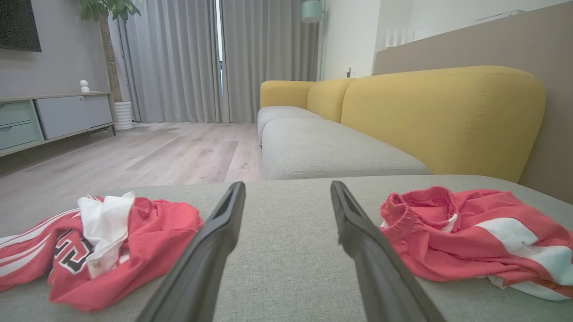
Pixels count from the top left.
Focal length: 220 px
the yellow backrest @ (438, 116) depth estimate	0.778 meters.
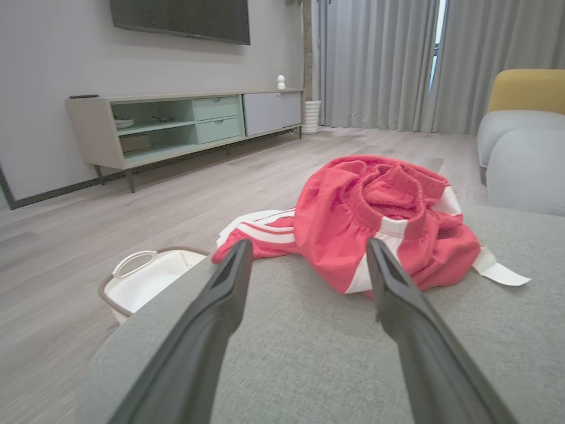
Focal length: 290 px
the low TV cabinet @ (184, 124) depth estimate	1.923 meters.
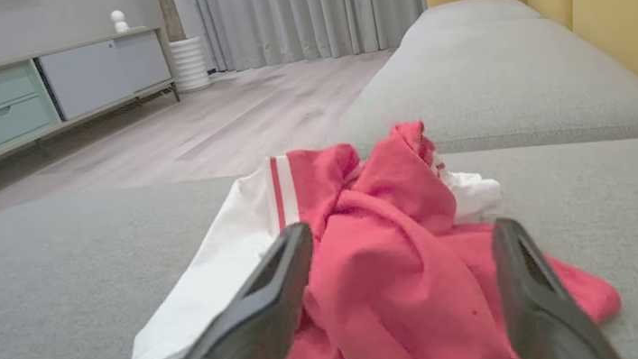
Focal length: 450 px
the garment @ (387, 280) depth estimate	0.195 meters.
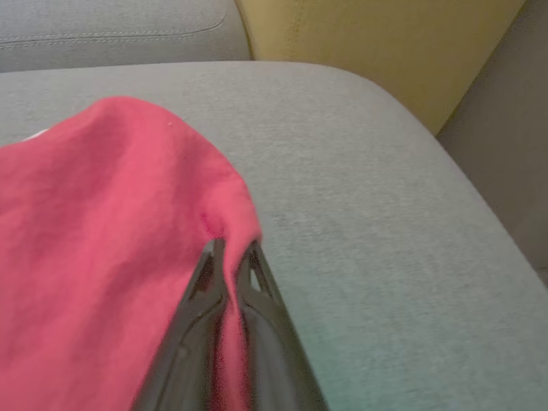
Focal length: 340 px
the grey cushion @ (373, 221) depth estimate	0.219 meters.
